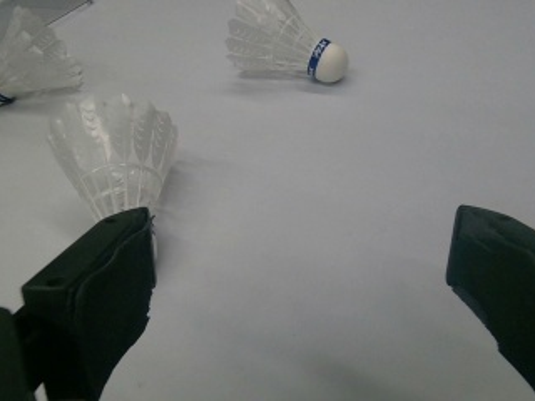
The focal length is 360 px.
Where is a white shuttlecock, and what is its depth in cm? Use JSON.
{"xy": [112, 137], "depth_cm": 16.6}
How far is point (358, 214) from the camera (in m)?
0.177
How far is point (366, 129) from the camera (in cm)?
21.8
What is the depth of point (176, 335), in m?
0.148
